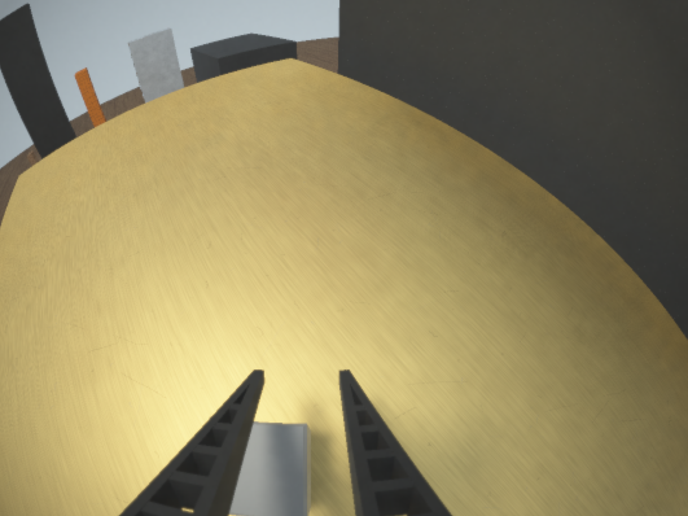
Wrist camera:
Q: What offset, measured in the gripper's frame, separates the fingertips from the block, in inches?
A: left by 0.4 / down by 1.4 / back by 0.8
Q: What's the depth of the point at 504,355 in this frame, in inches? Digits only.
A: 6.4
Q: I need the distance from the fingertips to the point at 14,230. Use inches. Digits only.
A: 17.1
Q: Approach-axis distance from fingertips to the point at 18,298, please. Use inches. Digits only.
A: 3.1
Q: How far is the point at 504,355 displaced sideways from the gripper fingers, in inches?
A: right by 5.0
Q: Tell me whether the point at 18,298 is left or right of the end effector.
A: left
